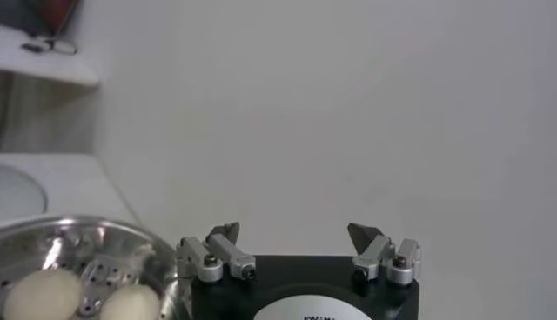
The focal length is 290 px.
Which is closer to where the photo was taken from, the spot at pixel x=419, y=90 or the spot at pixel x=298, y=30? The closer one is the spot at pixel x=419, y=90.
What is the depth value of the spot at pixel x=8, y=201? Maybe 63.9 centimeters.
The spot at pixel x=455, y=152 vs the spot at pixel x=257, y=140: is the first one farther from the camera? Return a boolean. False
What's the distance from my viewpoint to the spot at pixel x=26, y=42? The spot at pixel x=26, y=42 sits about 86.1 centimeters away.
What's the depth of the spot at pixel x=213, y=83 in this frame? It's roughly 58.1 centimeters from the lens.
Q: distance between the spot at pixel x=257, y=140 and the spot at pixel x=419, y=90? Roughly 27.4 centimeters in a straight line.
How much distance lies between the spot at pixel x=298, y=30 and the spot at pixel x=8, y=201, point to point? About 72.6 centimeters apart.
